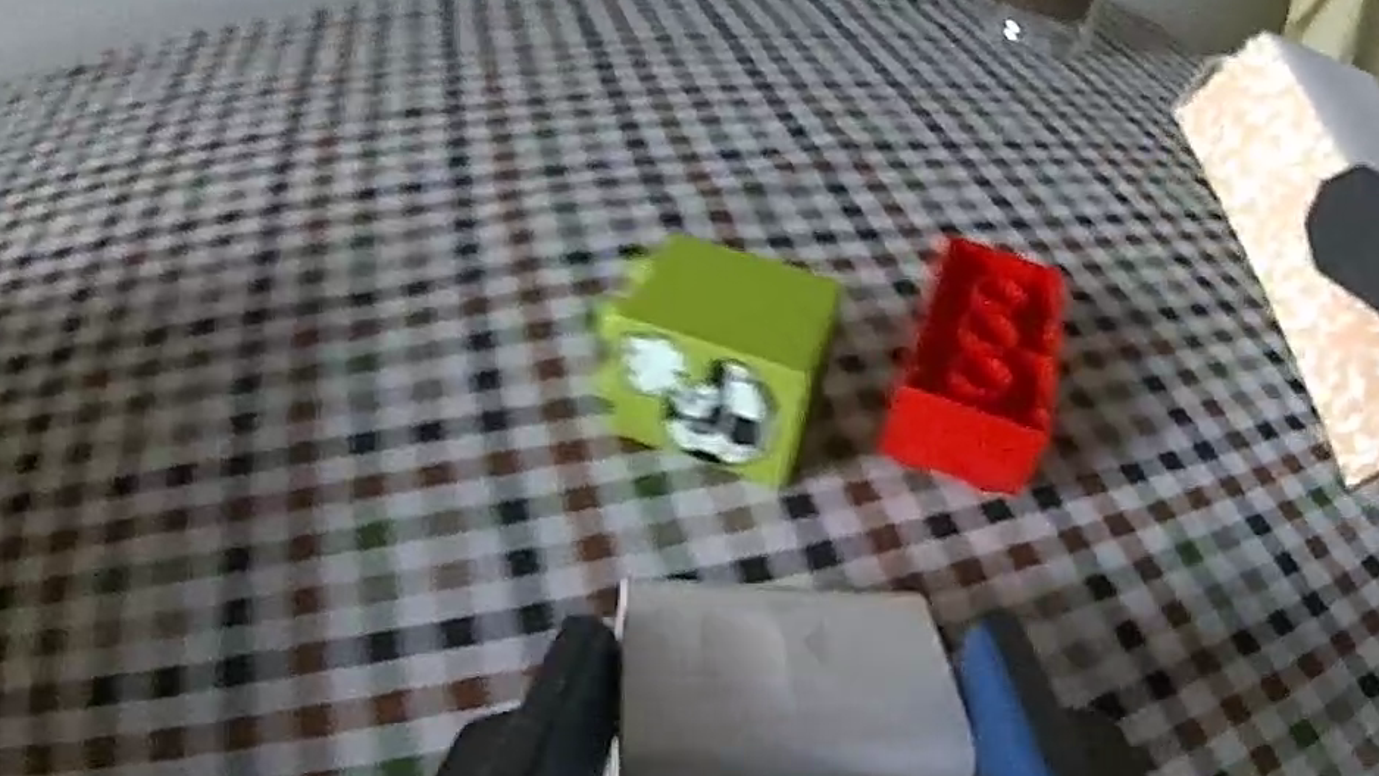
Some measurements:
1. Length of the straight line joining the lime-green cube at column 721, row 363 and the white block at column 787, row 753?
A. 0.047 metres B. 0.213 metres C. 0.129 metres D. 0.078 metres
D
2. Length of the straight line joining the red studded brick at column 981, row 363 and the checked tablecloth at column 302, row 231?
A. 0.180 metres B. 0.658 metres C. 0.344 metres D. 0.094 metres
A
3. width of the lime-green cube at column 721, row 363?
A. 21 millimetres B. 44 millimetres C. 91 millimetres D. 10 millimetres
B
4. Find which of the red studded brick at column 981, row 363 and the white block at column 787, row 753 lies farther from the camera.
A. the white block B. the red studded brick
B
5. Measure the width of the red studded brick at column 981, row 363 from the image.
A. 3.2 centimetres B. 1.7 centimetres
A
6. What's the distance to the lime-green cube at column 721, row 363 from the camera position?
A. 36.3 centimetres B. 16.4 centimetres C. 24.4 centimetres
B
